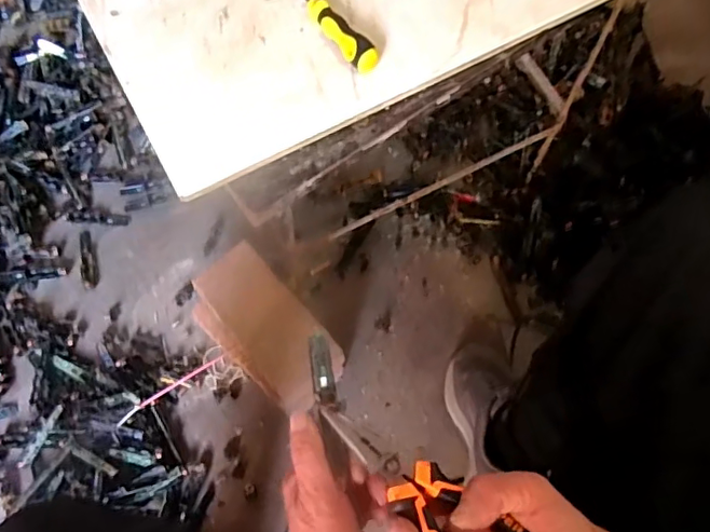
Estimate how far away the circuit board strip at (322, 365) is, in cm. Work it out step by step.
Opposite edges: (316, 332), (327, 406)
True size ≈ 4.9 cm
Size in the image = √((327 - 316)² + (406 - 332)²) = 75 px
Focal length ≈ 600 px
Distance from the camera = focal length · true size / size in the image = 600 · 4.9 / 75 = 39.2 cm
